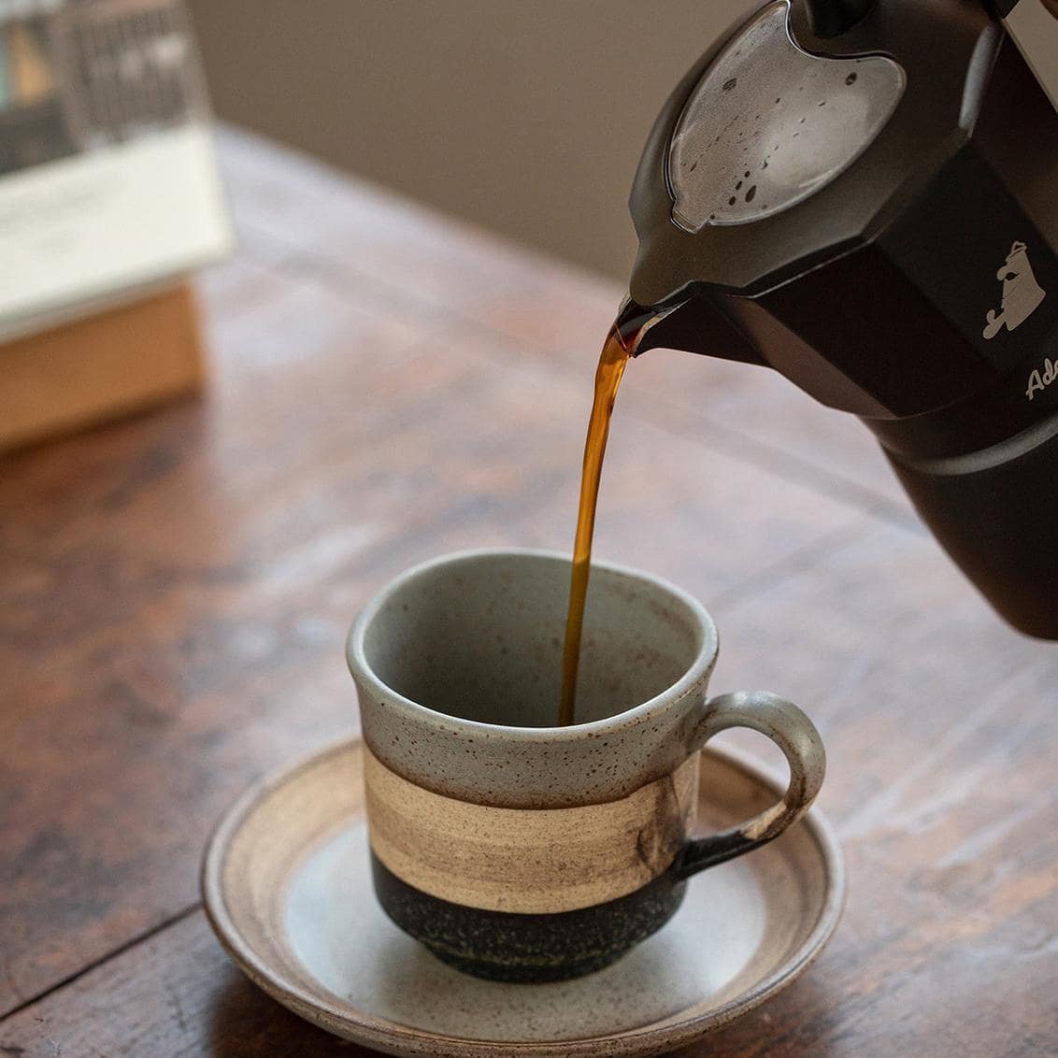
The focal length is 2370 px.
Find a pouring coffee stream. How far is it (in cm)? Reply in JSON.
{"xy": [591, 479], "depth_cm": 52.3}
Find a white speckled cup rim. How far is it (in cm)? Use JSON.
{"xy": [514, 731], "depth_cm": 49.0}
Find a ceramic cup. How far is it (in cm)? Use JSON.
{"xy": [537, 787], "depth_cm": 49.5}
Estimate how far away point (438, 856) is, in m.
0.511
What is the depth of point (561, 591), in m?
0.561
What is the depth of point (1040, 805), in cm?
60.5
